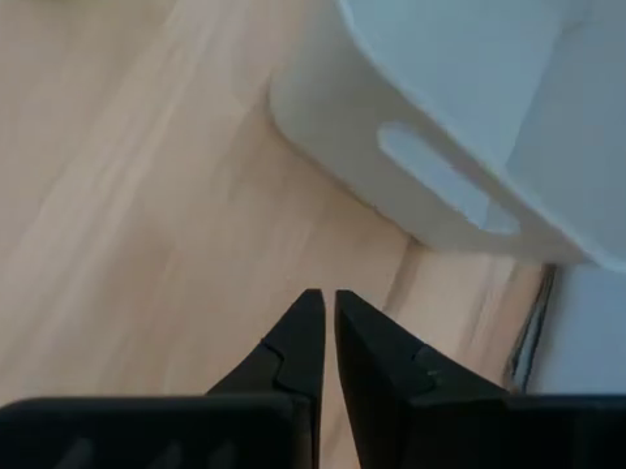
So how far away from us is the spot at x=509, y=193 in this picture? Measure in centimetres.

Roughly 13.2 cm.

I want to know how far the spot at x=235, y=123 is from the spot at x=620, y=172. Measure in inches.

Roughly 5.9 in.

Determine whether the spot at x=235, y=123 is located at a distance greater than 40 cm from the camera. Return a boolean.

False

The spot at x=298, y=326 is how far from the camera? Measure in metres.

Roughly 0.083 m.

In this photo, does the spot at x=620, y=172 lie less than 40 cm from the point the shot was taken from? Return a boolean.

True

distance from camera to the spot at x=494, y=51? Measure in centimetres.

Roughly 23.4 cm.

